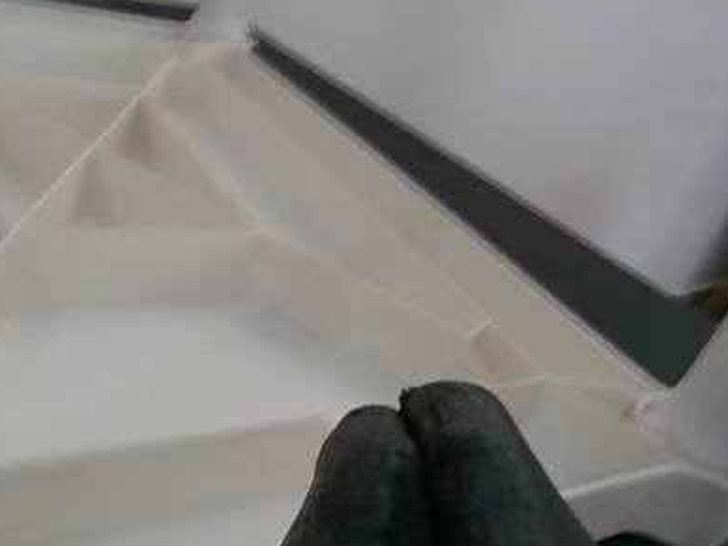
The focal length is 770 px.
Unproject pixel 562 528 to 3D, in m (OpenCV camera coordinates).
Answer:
(0.018, 0.023, 0.066)

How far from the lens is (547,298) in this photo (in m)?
0.256

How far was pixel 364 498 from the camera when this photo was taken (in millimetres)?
68

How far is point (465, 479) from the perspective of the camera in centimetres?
7.0

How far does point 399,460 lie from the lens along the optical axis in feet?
0.239

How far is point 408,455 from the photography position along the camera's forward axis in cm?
7.5

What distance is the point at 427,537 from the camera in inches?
2.61

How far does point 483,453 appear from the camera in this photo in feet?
0.239

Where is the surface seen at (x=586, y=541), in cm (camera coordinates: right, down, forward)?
(2.0, 2.4, 6.7)

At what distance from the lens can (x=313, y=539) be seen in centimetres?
6.6

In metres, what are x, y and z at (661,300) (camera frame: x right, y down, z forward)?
(0.179, 0.017, 0.463)

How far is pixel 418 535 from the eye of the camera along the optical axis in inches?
2.60
